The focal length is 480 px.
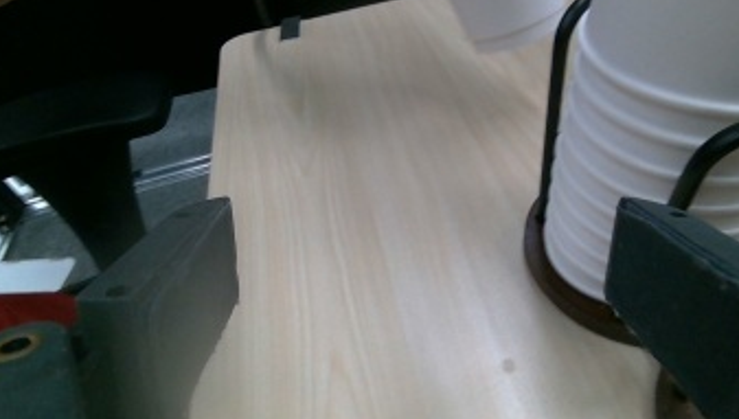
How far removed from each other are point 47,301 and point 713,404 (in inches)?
16.44

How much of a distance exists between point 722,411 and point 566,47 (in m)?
0.15

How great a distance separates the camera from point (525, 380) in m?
0.21

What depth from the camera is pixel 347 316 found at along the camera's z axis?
0.822 feet

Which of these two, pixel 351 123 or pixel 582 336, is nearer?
pixel 582 336

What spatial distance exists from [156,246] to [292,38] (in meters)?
0.43

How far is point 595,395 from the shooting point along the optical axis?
0.21m

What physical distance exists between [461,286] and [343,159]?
0.13 metres

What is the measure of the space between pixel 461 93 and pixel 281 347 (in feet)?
0.76

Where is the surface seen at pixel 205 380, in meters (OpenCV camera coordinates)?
(-0.081, 0.084, 0.239)

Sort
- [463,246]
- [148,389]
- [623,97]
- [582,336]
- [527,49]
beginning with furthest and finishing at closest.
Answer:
1. [527,49]
2. [463,246]
3. [582,336]
4. [623,97]
5. [148,389]

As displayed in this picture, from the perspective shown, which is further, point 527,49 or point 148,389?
point 527,49

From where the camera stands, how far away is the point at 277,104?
39.2 cm

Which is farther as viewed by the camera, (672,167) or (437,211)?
(437,211)

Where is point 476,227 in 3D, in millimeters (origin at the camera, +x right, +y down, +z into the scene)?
(63, 10, 277)

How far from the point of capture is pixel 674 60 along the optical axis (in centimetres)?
13.5

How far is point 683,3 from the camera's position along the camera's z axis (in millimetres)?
125

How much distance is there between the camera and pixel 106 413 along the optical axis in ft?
0.22

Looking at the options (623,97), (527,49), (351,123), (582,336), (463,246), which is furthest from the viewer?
(527,49)

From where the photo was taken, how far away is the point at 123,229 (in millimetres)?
514

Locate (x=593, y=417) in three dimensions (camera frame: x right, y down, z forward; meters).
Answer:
(0.094, 0.087, 0.200)

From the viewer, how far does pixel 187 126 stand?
146.2 cm

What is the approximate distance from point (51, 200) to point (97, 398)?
49.2cm
